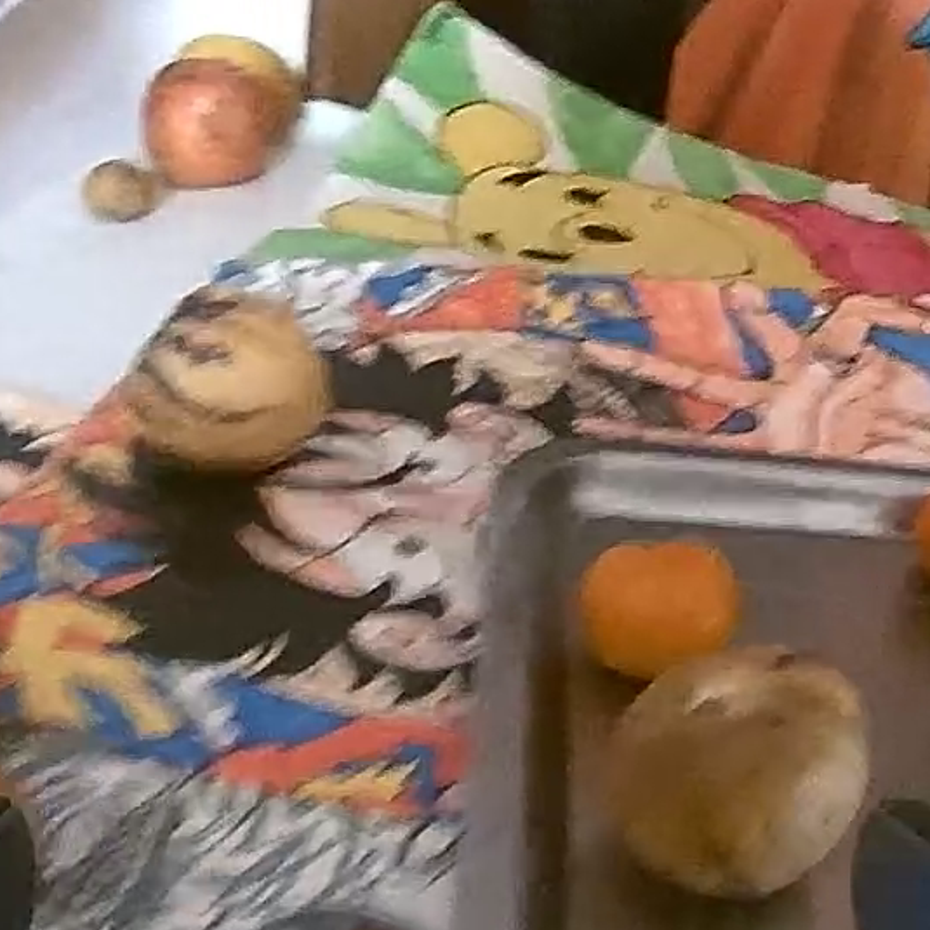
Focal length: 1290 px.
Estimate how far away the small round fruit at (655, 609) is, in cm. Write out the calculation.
Real span ≈ 3.7 cm
Edge pixels: (581, 619), (739, 599)
Span in the image = sqrt((739 - 581)^2 + (619 - 599)^2) = 159 px
Depth = focal length * real span / span in the image = 1290 * 3.7 / 159 = 30.0 cm
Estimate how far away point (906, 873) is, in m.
0.122
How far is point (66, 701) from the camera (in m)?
0.264
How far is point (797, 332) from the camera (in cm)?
43.0
